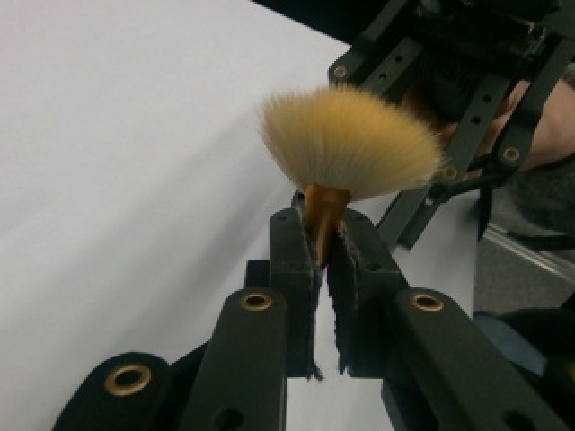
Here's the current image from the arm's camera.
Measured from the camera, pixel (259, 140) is 32 cm away.
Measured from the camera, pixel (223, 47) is 41 cm away.
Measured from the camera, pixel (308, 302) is 8 cm away.
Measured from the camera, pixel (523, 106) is 15 cm away.
